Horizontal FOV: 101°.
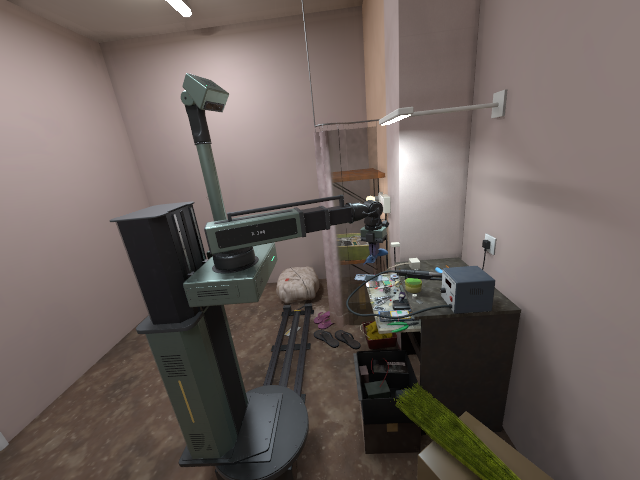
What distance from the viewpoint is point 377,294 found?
57.08 inches

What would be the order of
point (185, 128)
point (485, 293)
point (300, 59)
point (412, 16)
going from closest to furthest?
point (485, 293) → point (412, 16) → point (300, 59) → point (185, 128)

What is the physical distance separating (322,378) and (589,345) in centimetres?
134.3

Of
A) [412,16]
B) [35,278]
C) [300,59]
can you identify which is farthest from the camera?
[300,59]

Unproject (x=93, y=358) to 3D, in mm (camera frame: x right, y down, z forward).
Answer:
(-1766, 924, 2070)

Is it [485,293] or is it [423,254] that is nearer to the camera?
[485,293]

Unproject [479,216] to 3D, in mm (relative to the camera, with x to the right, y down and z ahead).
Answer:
(824, -121, 1372)

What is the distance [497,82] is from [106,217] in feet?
9.494

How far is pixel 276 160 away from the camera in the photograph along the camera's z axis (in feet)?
8.683

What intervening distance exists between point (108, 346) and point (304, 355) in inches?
66.36

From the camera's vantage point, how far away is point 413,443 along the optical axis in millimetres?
1235

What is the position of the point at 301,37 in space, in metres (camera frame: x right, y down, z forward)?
(-0.161, -1.759, 2.307)

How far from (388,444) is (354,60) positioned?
2.774 m

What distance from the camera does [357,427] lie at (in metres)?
1.396

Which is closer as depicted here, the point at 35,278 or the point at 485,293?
the point at 485,293

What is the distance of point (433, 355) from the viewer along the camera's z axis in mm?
1169

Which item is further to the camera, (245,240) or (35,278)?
(35,278)

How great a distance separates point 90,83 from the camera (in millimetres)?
2253

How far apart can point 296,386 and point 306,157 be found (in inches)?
78.12

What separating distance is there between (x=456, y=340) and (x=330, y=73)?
2.348 metres

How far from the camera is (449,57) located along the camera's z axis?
4.204 feet

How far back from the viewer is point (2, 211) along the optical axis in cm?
158.2

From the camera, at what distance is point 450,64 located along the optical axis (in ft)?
4.233
